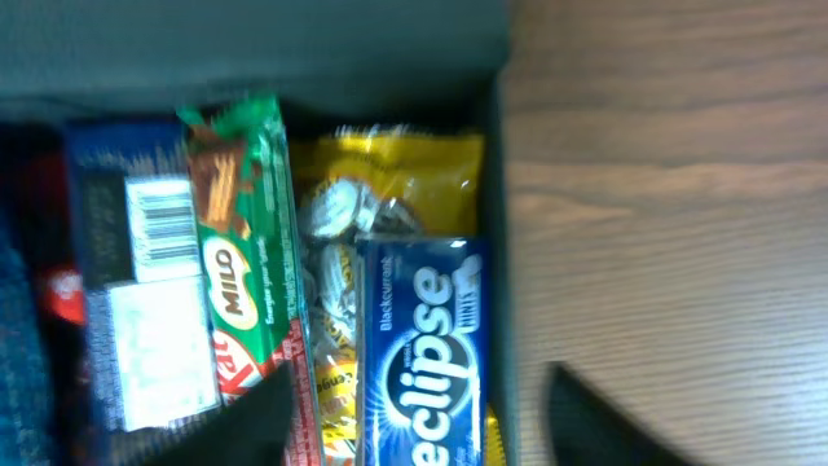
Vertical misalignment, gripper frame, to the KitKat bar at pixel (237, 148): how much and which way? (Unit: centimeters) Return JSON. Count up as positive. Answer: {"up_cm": 4.0}
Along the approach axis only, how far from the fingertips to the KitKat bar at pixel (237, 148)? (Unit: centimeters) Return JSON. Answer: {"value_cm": 5.1}
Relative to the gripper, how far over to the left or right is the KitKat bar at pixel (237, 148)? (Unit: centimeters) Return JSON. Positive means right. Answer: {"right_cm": -5.2}
